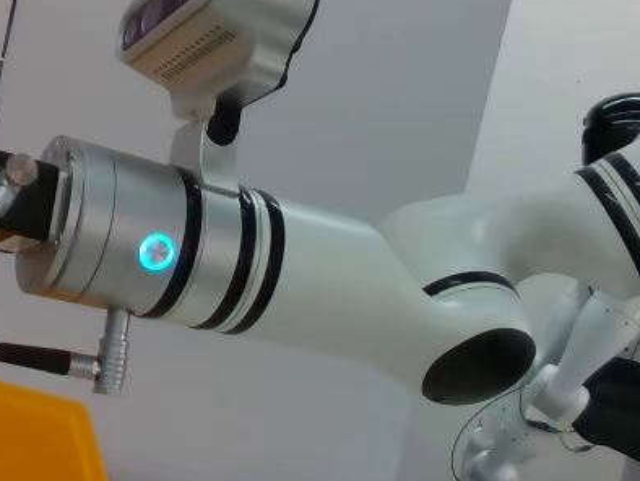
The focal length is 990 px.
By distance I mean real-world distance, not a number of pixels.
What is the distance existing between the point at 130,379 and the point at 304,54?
306 millimetres

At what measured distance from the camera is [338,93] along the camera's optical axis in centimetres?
81.0

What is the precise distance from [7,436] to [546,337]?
1.78 meters

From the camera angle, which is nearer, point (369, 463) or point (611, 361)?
point (369, 463)

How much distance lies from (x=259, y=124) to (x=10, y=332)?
0.28 metres

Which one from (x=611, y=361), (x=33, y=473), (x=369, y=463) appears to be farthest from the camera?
(x=611, y=361)

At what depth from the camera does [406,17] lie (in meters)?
0.80

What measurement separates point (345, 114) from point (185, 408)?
0.907 feet

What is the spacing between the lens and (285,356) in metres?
0.81

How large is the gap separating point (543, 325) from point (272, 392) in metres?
1.61

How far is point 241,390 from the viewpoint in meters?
0.81

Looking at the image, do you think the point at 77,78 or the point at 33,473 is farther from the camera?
the point at 77,78

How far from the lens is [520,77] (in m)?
2.25

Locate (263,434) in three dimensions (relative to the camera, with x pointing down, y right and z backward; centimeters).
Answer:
(16.1, -4.6, -81.2)

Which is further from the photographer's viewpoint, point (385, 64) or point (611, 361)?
point (611, 361)

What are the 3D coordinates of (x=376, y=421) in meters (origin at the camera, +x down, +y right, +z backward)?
(0.148, 0.046, -0.805)

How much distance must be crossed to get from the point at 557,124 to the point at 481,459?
0.78m

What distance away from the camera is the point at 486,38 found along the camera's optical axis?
2.627 ft

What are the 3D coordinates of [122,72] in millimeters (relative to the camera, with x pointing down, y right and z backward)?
(-141, -165, -827)

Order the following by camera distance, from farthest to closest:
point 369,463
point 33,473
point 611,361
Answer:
point 611,361
point 369,463
point 33,473

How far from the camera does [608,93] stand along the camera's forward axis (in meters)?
2.25

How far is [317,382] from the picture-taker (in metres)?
0.81

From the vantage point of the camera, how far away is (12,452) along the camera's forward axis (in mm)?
491
